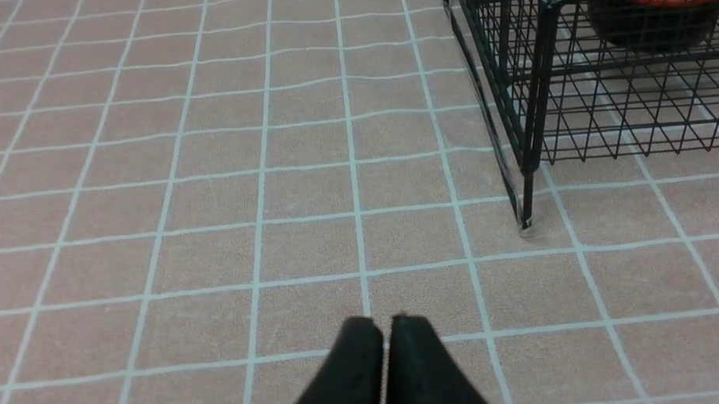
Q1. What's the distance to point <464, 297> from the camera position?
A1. ~33.3 centimetres

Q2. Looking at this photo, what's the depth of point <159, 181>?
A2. ~41.1 centimetres

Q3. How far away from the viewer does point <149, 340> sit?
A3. ~32.7 centimetres

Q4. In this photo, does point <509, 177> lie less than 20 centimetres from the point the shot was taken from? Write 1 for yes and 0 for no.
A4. 0

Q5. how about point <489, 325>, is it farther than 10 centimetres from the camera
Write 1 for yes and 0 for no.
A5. 1

